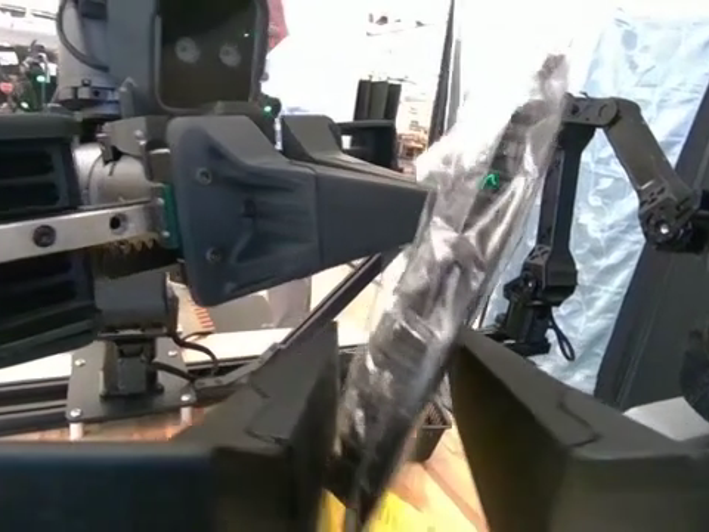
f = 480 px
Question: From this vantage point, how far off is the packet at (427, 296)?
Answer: About 9.1 centimetres from the camera.

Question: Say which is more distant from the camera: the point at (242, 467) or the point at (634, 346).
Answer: The point at (634, 346), by depth.

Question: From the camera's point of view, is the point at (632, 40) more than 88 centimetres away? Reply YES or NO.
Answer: YES.

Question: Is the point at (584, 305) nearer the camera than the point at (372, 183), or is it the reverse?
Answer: I'd say the point at (372, 183).

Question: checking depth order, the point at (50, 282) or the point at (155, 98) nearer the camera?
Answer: The point at (50, 282) is closer to the camera.

